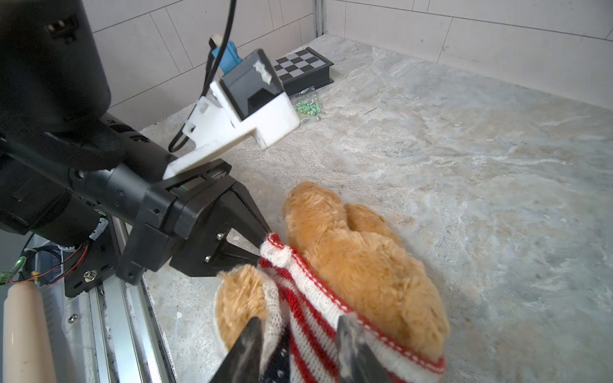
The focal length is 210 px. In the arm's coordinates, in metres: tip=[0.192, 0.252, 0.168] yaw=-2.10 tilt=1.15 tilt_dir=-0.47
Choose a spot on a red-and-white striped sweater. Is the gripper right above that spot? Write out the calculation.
Red-and-white striped sweater: pixel (308, 308)
Where the gripper would land: (316, 364)
Error right in the image ≈ 0.005 m (as if seen from straight overhead; perspective puts the point's pixel left of the landing spot)
Error up in the image ≈ 0.017 m
Image right, in the arm's axes = (cos(yaw), sin(yaw)) = (cos(-2.10), sin(-2.10)) = (-0.505, -0.863)
Image up, in the arm's axes = (-sin(yaw), cos(yaw)) = (0.863, -0.505)
Move = error right × image right + error up × image up = 0.005 × (-0.505, -0.863) + 0.017 × (0.863, -0.505) = (0.012, -0.013) m
Target = tip + move = (0.192, 0.252) + (0.012, -0.013) = (0.204, 0.239) m
Length of the move = √(0.012² + (-0.013)²) = 0.018 m
Lined up (within 0.02 m)? 0.018 < 0.02, so yes
